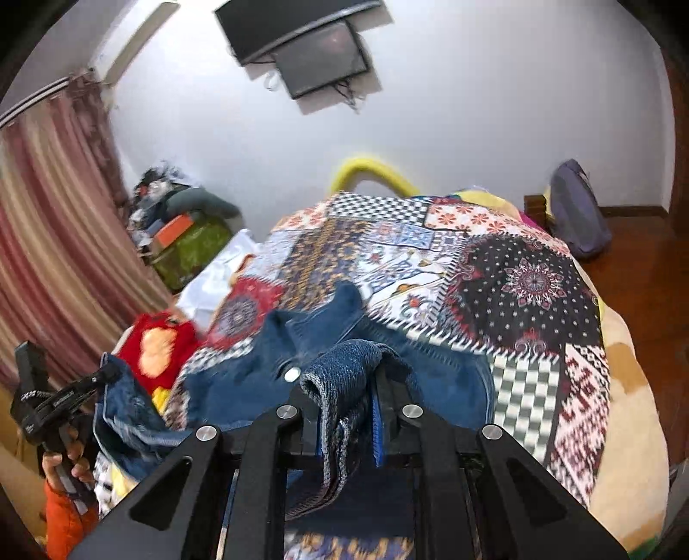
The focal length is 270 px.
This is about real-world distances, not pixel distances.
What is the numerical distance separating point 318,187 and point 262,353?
4.023 feet

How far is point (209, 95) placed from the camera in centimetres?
104.4

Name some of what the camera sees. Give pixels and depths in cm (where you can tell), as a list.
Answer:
- dark bag (577, 211)
- patterned bedspread (517, 293): 32.6 cm
- metal button (292, 374): 34.3 cm

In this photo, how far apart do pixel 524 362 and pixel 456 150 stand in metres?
1.171

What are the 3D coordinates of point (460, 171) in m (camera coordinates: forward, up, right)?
(1.154, 0.601, 0.569)

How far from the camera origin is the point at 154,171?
1.330 m

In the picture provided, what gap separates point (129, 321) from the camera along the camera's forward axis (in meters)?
1.310

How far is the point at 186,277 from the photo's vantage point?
1445 millimetres

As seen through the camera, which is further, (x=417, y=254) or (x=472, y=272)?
(x=417, y=254)

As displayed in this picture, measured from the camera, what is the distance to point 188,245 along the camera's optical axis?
1.365 m

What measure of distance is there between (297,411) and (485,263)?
1.315 ft

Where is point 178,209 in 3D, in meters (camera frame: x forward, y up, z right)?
(1.290, 0.484, -1.008)

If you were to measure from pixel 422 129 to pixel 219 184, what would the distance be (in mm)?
1263

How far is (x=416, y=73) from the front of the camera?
85.3 cm

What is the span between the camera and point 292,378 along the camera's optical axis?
338mm

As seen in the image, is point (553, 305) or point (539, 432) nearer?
point (539, 432)

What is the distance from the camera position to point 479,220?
489mm

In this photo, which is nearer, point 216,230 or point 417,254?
point 417,254
